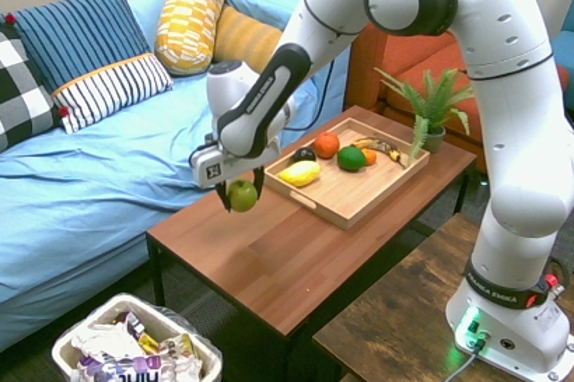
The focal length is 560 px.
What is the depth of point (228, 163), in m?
1.18
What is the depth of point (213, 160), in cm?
115.2
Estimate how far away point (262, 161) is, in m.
1.22
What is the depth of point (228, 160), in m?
1.18
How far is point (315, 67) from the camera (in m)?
0.90
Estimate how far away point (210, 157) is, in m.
1.15
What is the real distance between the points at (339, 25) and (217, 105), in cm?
31.5
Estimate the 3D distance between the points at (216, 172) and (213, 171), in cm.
0.8
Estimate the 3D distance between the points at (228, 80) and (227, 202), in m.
0.31
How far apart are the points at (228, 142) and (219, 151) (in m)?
0.15
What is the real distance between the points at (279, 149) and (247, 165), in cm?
8.0
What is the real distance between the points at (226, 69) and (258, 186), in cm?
31.4
